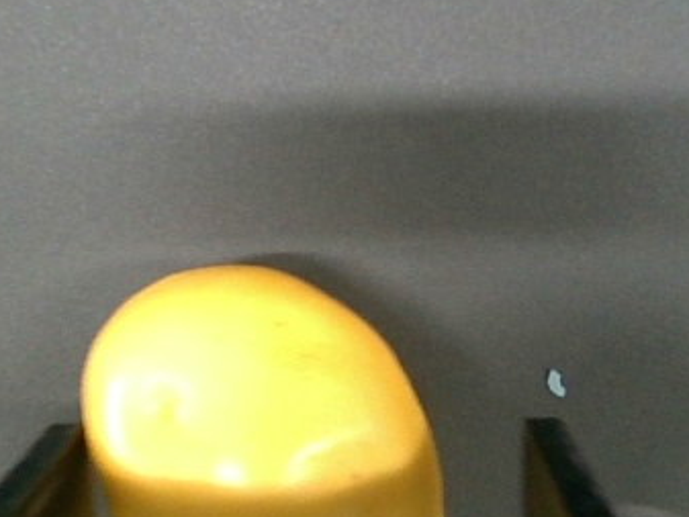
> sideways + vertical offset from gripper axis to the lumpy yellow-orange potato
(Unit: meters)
0.005 m left / 0.025 m up
